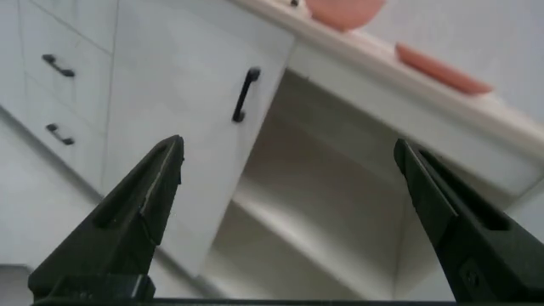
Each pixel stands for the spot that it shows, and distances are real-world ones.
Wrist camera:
The distance separating the spot at pixel (224,165) and the spot at pixel (269,249) is roughly 0.399 m.
Of the spot at pixel (505,92) and the spot at pixel (155,44), the camera is farther from the spot at pixel (505,92).
The picture puts the spot at pixel (127,66) at a depth of 0.615 m.
The nearer to the camera, of the spot at pixel (269,249) and the spot at pixel (224,165), is the spot at pixel (224,165).
As far as I can tell, the spot at pixel (256,261) is 0.802 m from the camera.
From where the picture was taken, the spot at pixel (166,261) is about 0.850 m away.
